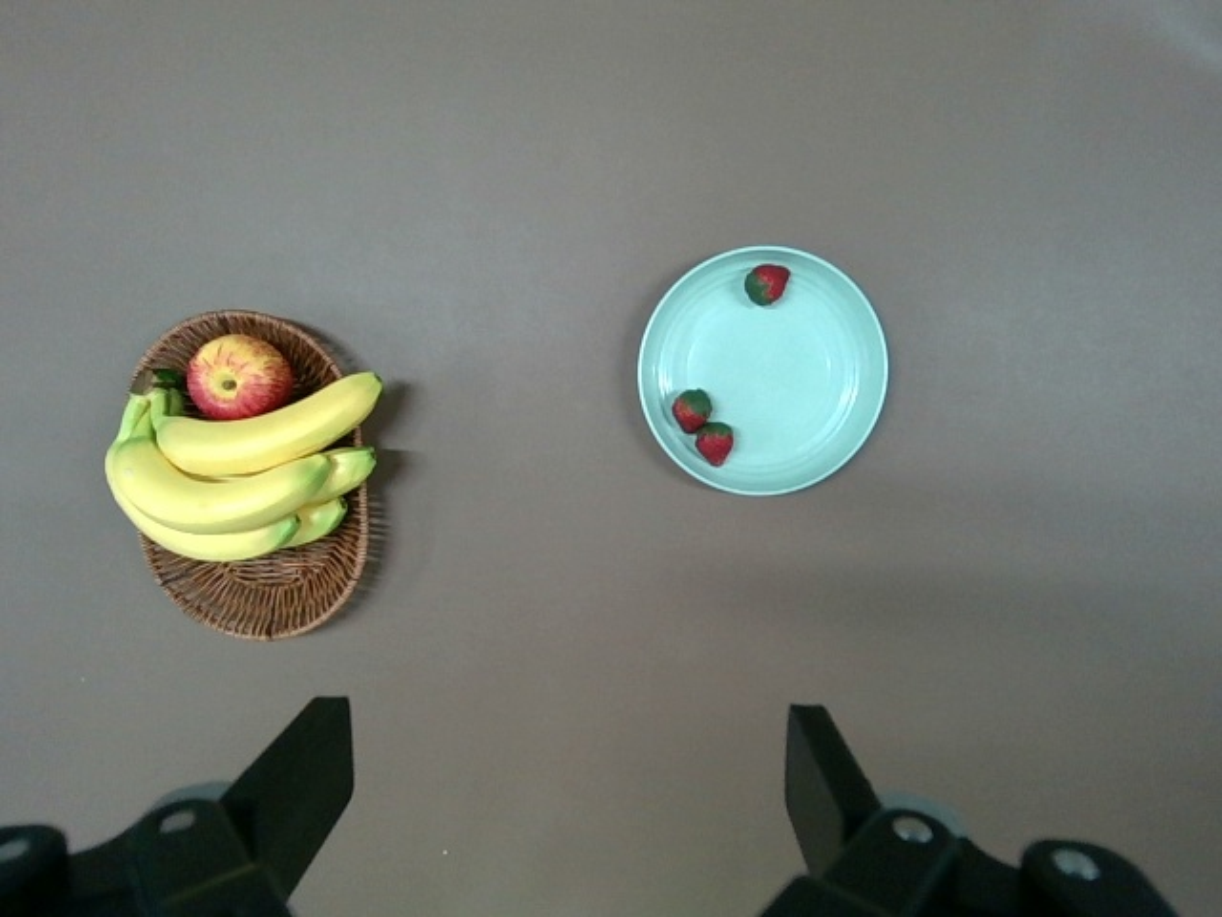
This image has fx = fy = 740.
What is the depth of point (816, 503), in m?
0.629
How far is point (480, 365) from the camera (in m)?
0.631
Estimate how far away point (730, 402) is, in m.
0.617
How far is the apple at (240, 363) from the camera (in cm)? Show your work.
Real size ≈ 6.4 cm
Edge pixels: (240, 335), (240, 417)
Size in pixels = 417 − 335 = 82 px
Depth = focal length × real size ÷ size in pixels = 740 × 6.4 ÷ 82 = 57.8 cm
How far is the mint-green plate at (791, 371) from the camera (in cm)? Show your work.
Real size ≈ 19.8 cm
Edge pixels: (638, 370), (886, 370)
Size in pixels = 886 − 638 = 248 px
Depth = focal length × real size ÷ size in pixels = 740 × 19.8 ÷ 248 = 59.1 cm
